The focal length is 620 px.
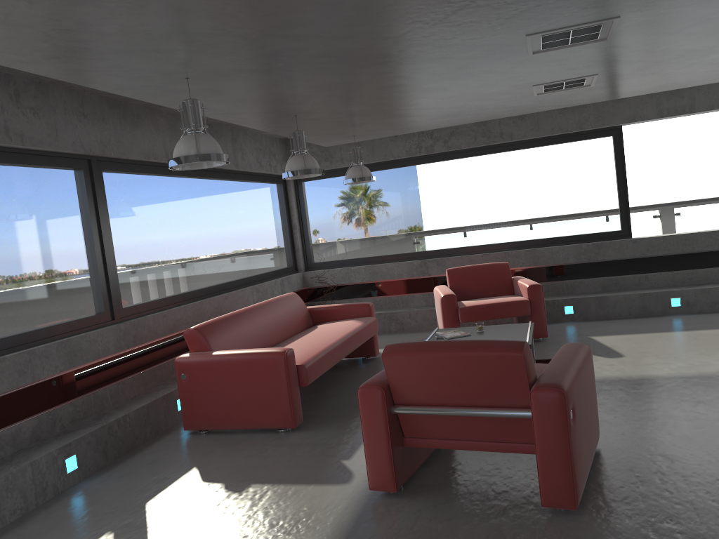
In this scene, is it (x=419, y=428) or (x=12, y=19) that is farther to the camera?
(x=419, y=428)

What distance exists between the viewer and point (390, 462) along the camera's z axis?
3528 millimetres

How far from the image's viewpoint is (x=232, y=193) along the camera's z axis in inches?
315

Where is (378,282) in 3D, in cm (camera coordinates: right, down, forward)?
(29, 19, 923)

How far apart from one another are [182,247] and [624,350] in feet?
15.6

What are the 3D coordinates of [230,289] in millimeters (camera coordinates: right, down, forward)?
(-1563, 243, 7555)

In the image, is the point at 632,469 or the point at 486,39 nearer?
the point at 632,469

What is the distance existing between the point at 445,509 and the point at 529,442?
58 centimetres

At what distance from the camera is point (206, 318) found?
6830mm

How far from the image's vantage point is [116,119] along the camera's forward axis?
5701mm

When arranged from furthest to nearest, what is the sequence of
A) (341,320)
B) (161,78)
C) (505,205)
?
(505,205) → (341,320) → (161,78)

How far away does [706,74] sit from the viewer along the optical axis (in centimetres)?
620

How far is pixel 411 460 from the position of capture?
3.75 m

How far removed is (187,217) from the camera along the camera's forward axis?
22.8 ft

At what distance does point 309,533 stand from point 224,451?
5.33 ft

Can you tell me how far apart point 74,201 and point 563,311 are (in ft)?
19.5

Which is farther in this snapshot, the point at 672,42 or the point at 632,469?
the point at 672,42

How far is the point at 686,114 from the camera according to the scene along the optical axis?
7.88 metres

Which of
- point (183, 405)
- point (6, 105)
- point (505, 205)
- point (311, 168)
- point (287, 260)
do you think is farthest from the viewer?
point (287, 260)

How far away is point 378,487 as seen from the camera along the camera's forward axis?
11.7 ft

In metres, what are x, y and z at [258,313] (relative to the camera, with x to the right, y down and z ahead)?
(-1.03, 0.44, 6.29)

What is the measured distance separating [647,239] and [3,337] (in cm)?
733

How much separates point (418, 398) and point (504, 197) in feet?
19.0
